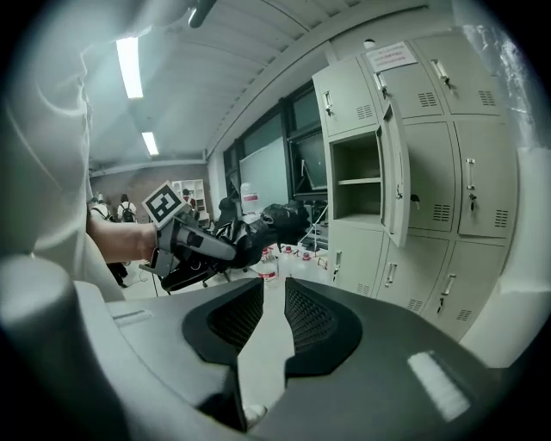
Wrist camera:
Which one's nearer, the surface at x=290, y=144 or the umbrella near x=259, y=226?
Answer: It looks like the umbrella near x=259, y=226 is nearer.
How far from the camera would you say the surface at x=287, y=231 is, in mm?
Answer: Roughly 259 millimeters from the viewpoint.
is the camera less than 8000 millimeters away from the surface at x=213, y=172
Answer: yes
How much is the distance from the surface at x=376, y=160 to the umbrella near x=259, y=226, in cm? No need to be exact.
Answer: approx 95 centimeters
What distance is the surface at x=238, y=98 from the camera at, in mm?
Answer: I'd say 1780 millimeters.
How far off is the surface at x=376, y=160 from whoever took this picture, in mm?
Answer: 721 millimeters or so.
